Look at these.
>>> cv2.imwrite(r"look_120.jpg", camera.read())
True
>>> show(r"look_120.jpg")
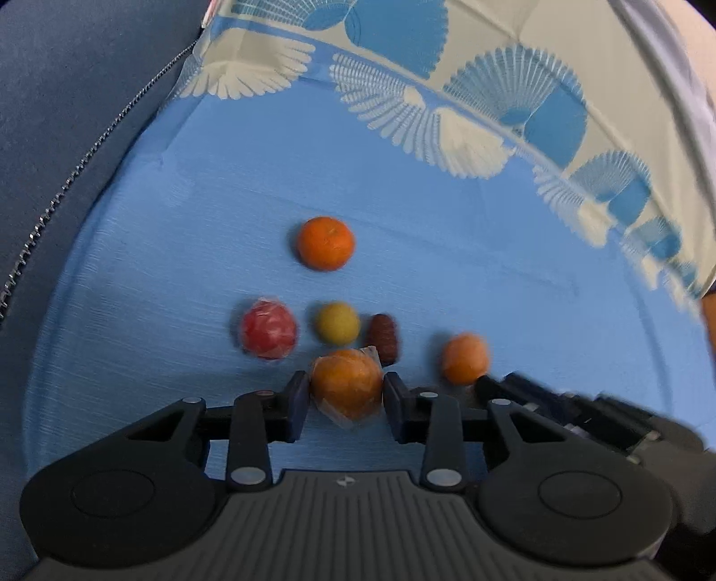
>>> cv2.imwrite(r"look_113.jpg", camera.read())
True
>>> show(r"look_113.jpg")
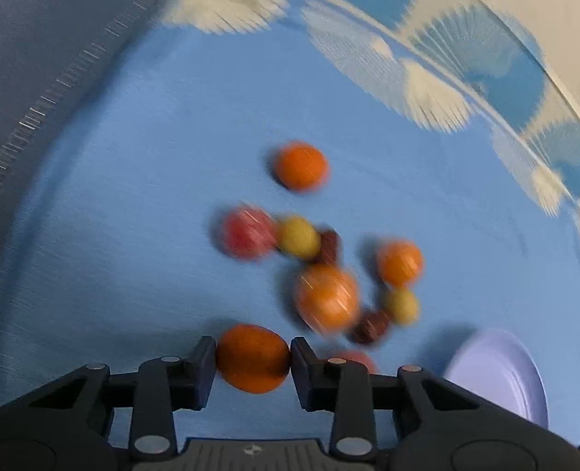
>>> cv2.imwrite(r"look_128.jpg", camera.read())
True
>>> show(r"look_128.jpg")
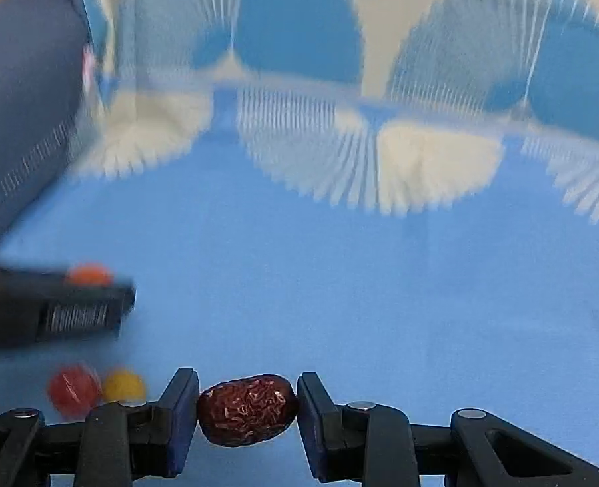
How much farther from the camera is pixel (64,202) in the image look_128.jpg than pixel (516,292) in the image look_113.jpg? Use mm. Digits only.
86
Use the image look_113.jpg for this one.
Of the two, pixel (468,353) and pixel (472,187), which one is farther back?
pixel (472,187)
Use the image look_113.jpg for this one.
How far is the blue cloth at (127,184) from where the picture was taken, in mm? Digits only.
194
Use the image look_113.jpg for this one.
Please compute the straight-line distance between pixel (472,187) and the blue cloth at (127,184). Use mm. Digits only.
364
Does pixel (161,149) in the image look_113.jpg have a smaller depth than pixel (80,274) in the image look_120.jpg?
no
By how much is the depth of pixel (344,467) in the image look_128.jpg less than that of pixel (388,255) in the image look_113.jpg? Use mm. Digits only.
140
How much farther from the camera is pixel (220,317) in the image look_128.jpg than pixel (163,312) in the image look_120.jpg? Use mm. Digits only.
153
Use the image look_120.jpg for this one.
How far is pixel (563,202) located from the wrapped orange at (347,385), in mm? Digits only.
502
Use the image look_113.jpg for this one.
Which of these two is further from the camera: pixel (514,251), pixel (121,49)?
pixel (514,251)
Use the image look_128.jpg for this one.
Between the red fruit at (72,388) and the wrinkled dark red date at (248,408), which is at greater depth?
red fruit
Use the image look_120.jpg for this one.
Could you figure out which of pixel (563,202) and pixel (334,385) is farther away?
pixel (563,202)
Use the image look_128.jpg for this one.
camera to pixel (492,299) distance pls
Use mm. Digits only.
334
